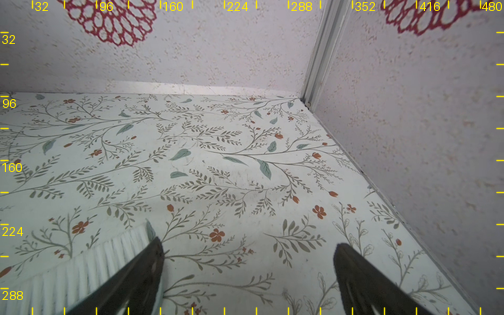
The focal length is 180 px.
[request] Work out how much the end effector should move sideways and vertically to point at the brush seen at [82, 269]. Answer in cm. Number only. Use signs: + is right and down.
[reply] (-14.6, 6.6)
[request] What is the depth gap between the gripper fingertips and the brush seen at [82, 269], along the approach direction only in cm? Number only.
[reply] 3.5
